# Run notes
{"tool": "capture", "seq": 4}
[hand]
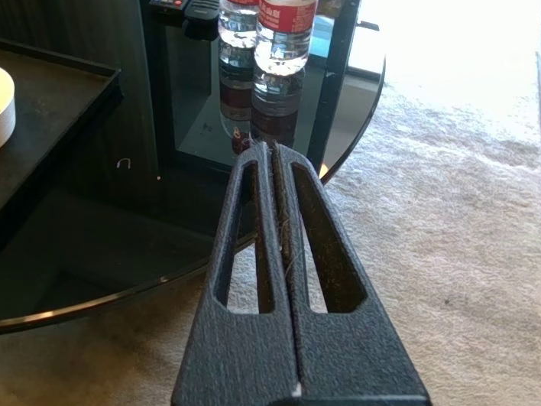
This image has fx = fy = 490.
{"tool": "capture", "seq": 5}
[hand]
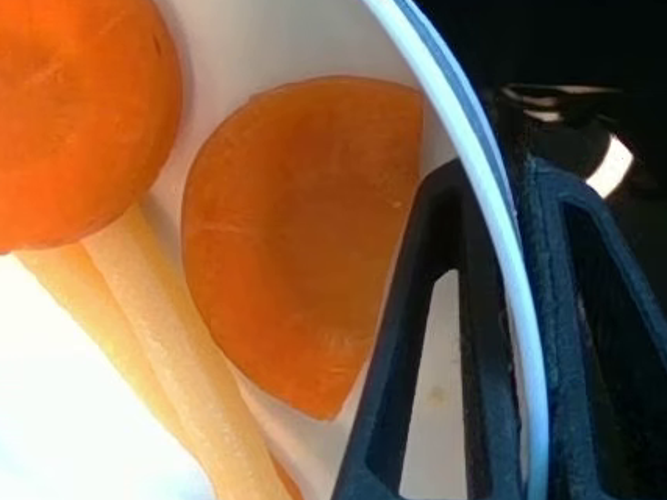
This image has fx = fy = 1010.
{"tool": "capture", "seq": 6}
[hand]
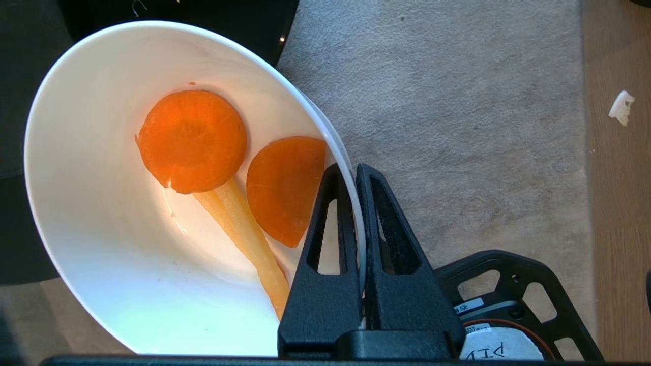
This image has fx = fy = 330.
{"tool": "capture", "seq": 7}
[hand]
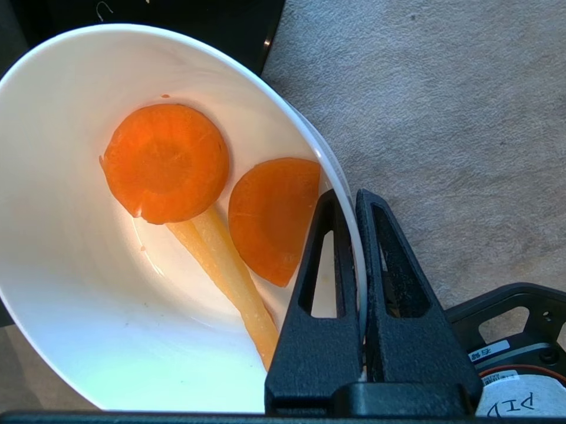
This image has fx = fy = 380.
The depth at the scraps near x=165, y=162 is five inches.
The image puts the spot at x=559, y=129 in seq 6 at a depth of twenty-eight inches.
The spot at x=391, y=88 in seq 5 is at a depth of five inches.
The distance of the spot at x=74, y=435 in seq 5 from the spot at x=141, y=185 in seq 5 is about two inches.
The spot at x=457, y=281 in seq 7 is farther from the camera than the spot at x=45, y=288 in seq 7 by twenty-five inches.
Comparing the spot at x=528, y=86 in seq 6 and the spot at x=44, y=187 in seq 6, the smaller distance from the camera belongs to the spot at x=44, y=187 in seq 6.
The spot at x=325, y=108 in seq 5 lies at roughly five inches from the camera.
